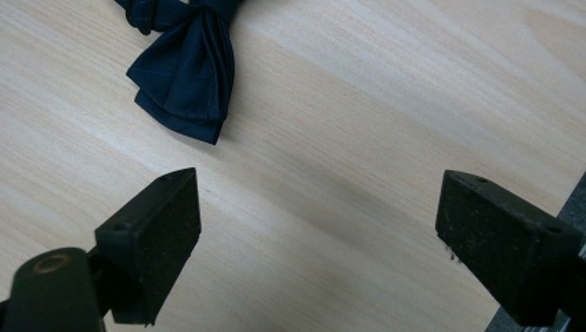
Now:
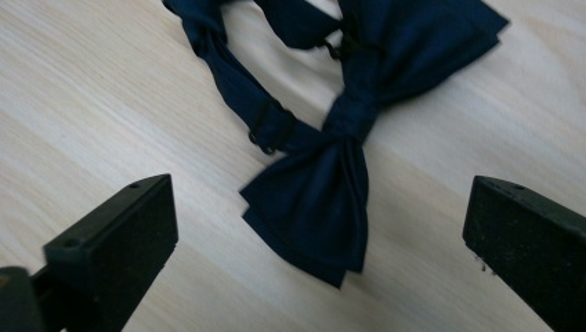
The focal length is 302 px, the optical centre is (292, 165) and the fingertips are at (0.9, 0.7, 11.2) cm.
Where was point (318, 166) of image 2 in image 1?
[187, 42]
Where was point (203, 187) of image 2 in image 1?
[100, 80]
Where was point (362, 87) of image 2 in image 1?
out of view
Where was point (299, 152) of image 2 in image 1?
[170, 28]
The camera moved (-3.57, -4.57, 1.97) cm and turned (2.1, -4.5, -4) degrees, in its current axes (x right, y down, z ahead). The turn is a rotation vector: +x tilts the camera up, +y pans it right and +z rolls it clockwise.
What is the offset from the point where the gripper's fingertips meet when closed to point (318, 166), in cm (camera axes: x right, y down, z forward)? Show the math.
In image 1: (187, 42)
Lens distortion: small
Without the rotation = (187, 42) rotated by (-2.1, 4.5, 4) degrees = (222, 51)
Shift in y = 51 − 166 = -115 px
Pixels from centre = 51 − 165 = -114 px
Depth = (focal length × move down − pixels from centre × move ahead) ÷ shift = (302 × (-4.57) − (-114) × 1.97) ÷ (-115) = (-1380.14 − (-224.58)) ÷ (-115) = -1155.56 ÷ (-115) = 10.0 cm
Right of the camera = (x − centre x) × depth ÷ focal length = (318 − 292) × 10.0 ÷ 302 = 0.9 cm
Down from the camera = (y − centre y) × depth ÷ focal length = (166 − 165) × 10.0 ÷ 302 = 0.0 cm
Offset = (right, down, depth) − fingertips = (0.9, 0.0, 10.0) − (0.9, 0.7, 11.2) = (0.0, -0.7, -1.2) cm
Would closing now pinch that exact spot? yes
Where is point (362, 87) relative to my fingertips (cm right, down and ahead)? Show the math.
In image 1: out of view, so can't triangulate
Depth ≈ 11.8 cm
Right of the camera = (x − centre x) × depth ÷ focal length = (362 − 292) × 11.8 ÷ 302 = 2.7 cm
Down from the camera = (y − centre y) × depth ÷ focal length = (87 − 165) × 11.8 ÷ 302 = -3.0 cm
Offset = (right, down, depth) − fingertips = (2.7, -3.0, 11.8) − (0.9, 0.7, 11.2) = (1.8, -3.7, 0.6) cm
Would closing now pinch that exact spot? no
